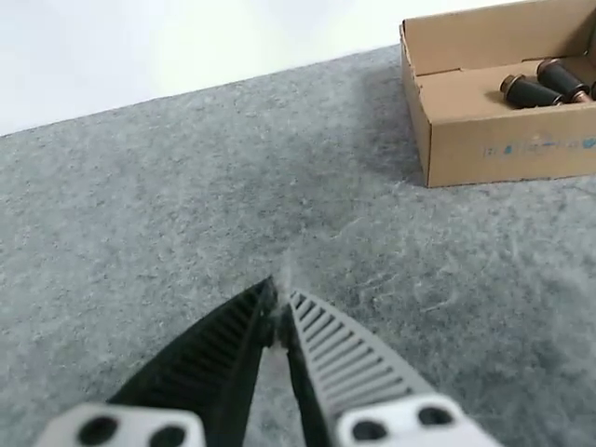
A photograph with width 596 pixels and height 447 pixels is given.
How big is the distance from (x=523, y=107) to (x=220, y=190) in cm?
23.8

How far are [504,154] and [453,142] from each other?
0.032 m

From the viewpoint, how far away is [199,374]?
9.1cm

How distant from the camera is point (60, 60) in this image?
41.5 centimetres

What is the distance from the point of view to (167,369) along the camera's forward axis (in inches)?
3.60

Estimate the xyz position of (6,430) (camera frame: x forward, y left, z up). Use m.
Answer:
(0.214, 0.150, -0.107)

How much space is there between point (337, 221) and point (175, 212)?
0.402 ft

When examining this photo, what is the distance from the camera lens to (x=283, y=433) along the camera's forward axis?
0.622ft

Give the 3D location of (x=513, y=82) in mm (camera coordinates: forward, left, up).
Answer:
(318, -162, 106)

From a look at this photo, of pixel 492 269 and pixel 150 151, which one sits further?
pixel 150 151

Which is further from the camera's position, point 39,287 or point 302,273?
point 39,287

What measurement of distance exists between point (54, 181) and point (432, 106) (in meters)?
0.329

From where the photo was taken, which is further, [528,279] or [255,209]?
[255,209]

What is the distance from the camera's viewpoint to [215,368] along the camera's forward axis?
93mm

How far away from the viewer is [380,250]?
0.822 ft

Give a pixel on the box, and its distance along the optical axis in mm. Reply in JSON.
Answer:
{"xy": [503, 103], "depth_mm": 327}

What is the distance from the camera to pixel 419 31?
1.143ft

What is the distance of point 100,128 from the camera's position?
1.390 feet
